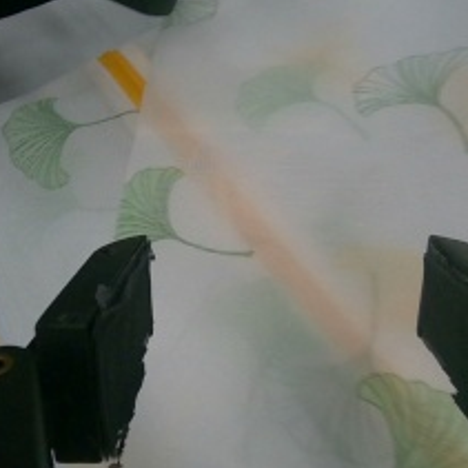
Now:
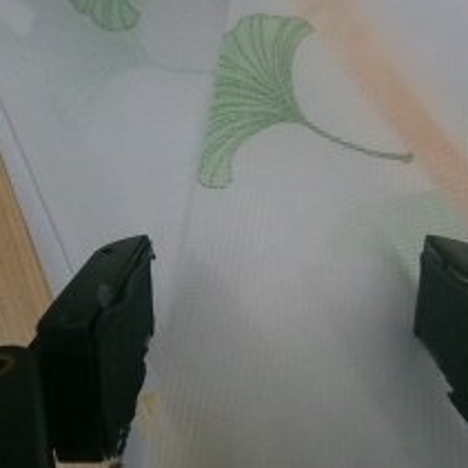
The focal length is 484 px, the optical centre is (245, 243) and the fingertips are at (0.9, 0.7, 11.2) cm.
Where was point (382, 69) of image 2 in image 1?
[232, 195]
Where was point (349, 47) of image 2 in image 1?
[209, 183]
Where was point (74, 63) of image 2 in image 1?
[25, 214]
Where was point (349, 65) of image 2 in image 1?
[208, 195]
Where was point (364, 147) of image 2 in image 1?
[219, 249]
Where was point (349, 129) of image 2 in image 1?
[209, 238]
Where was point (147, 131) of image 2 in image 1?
[73, 257]
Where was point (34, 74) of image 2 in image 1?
out of view
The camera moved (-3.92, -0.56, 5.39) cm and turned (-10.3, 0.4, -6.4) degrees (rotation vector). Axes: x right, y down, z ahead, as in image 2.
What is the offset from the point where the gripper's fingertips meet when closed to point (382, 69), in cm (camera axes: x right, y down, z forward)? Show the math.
Match in image 1: (232, 195)
Lens distortion: small
Corrected for the turn = (232, 195) rotated by (10.3, -0.4, 6.4) degrees = (239, 103)
Parallax in x = 239 - 382 = -143 px
Pixels from centre = 239 - 245 = -6 px
Depth = (focal length * move right - pixels from centre * move ahead) / parallax = (484 * (-3.92) - (-6) * 5.39) / (-143) = (-1897.28 - (-32.34)) / (-143) = -1864.94 / (-143) = 13.0 cm
Right of the camera = (x - centre x) * depth / focal length = (382 - 245) * 13.0 / 484 = 3.7 cm
Down from the camera = (y - centre y) * depth / focal length = (69 - 243) * 13.0 / 484 = -4.7 cm
Offset = (right, down, depth) - fingertips = (3.7, -4.7, 13.0) - (0.9, 0.7, 11.2) = (2.8, -5.4, 1.8) cm
Would the fingertips close on that exact spot? no
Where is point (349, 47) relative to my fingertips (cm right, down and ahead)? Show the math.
Match in image 1: (209, 183)
Lens distortion: small
Corrected for the turn = (209, 183) rotated by (10.3, -0.4, 6.4) degrees = (216, 88)
Parallax in x = 216 - 349 = -133 px
Pixels from centre = 216 - 245 = -29 px
Depth = (focal length * move right - pixels from centre * move ahead) / parallax = (484 * (-3.92) - (-29) * 5.39) / (-133) = (-1897.28 - (-156.31)) / (-133) = -1740.97 / (-133) = 13.1 cm
Right of the camera = (x - centre x) * depth / focal length = (349 - 245) * 13.1 / 484 = 2.8 cm
Down from the camera = (y - centre y) * depth / focal length = (47 - 243) * 13.1 / 484 = -5.3 cm
Offset = (right, down, depth) - fingertips = (2.8, -5.3, 13.1) - (0.9, 0.7, 11.2) = (1.9, -6.0, 1.9) cm
Would the fingertips close on that exact spot? no
